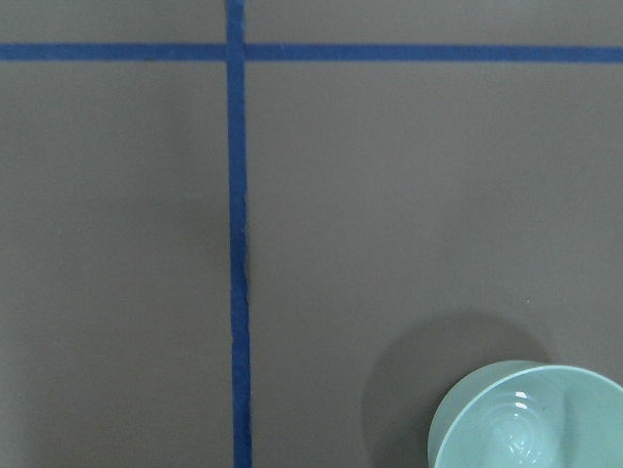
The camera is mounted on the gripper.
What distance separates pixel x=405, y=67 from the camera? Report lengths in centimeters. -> 26.8
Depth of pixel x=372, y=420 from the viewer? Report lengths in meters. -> 0.271
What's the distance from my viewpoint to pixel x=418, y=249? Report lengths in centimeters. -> 27.1
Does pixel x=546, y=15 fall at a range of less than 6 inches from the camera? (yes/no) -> no
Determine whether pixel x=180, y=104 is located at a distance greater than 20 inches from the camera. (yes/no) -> no
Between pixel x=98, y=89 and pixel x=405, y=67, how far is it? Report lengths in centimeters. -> 16.9
